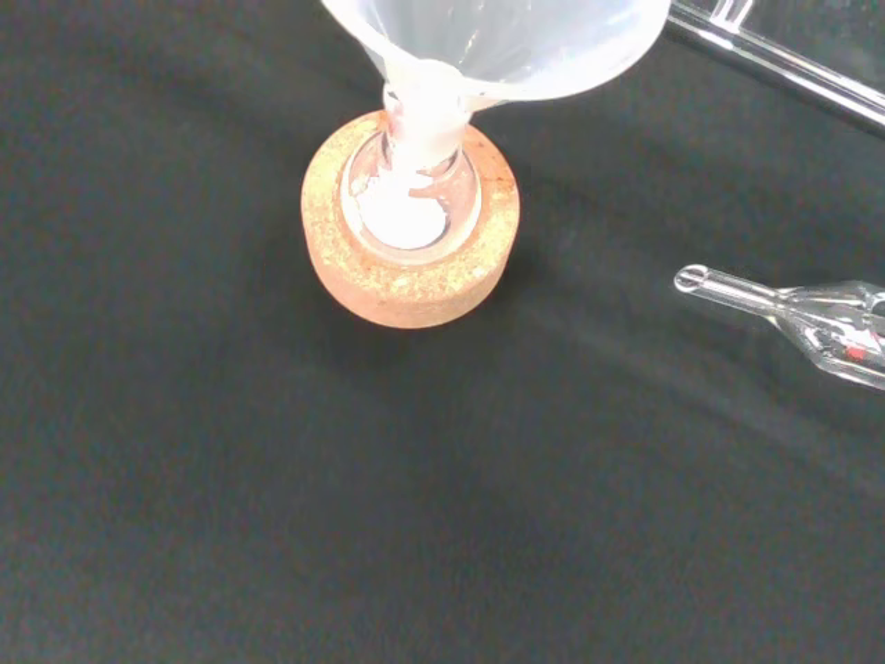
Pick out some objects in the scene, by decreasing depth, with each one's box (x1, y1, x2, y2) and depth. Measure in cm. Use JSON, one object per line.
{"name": "clear glass tube", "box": [669, 0, 885, 129], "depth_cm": 37.8}
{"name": "clear glass adapter", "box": [675, 264, 885, 390], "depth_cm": 31.6}
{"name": "round bottom glass flask", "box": [340, 61, 483, 266], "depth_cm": 28.7}

